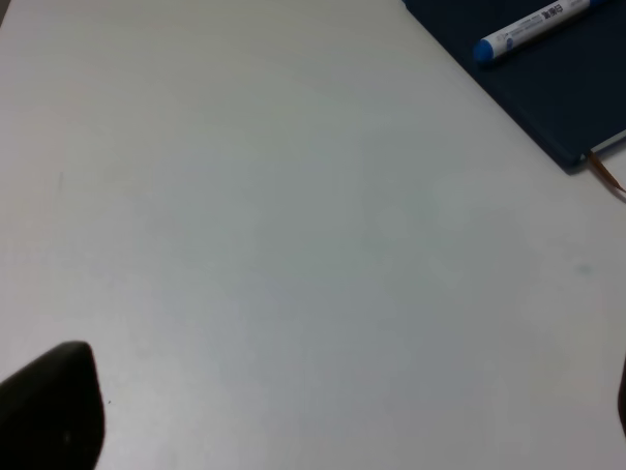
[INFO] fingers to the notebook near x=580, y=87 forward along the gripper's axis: 0.351 m
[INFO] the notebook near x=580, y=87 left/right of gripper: right
